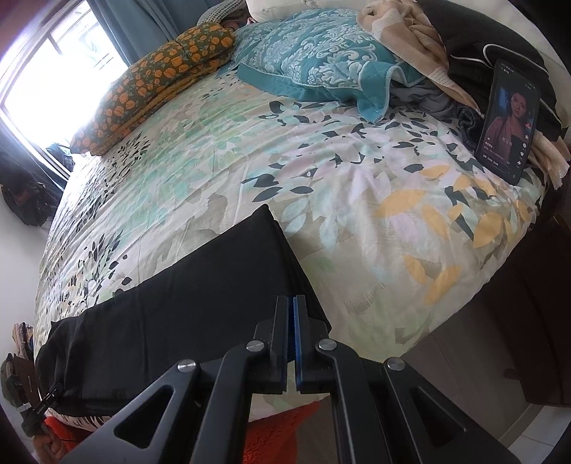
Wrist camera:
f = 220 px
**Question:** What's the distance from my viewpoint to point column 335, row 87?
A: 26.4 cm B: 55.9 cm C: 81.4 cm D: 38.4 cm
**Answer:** A

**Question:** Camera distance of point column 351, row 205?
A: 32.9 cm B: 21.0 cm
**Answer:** B

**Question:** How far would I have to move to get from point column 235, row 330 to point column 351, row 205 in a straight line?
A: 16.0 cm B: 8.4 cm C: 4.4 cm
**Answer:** A

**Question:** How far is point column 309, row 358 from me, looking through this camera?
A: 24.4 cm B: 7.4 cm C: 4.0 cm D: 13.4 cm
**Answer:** B

